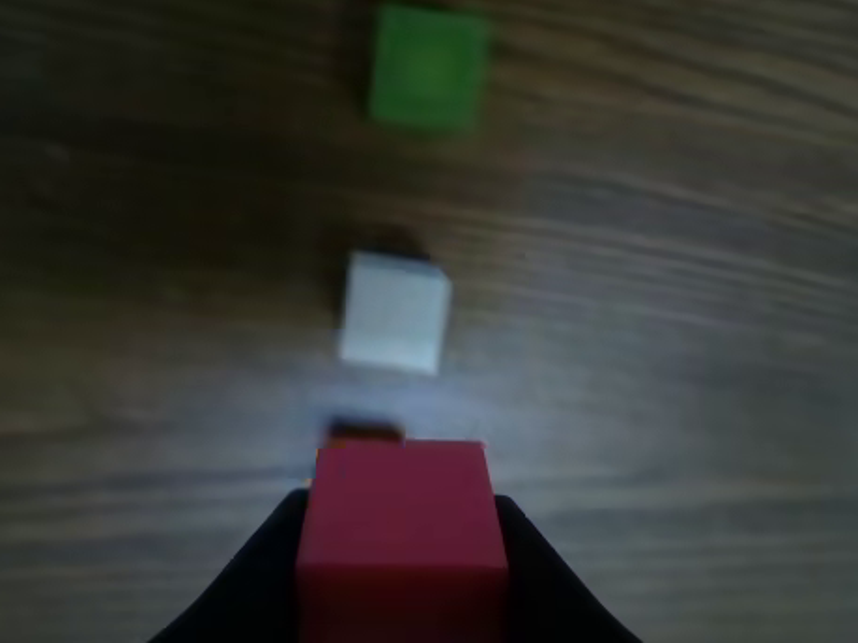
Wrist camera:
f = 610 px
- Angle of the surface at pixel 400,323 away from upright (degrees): 86°
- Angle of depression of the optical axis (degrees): 74°
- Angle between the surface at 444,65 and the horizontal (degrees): 1°
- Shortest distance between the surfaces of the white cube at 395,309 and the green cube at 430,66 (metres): 0.034 m
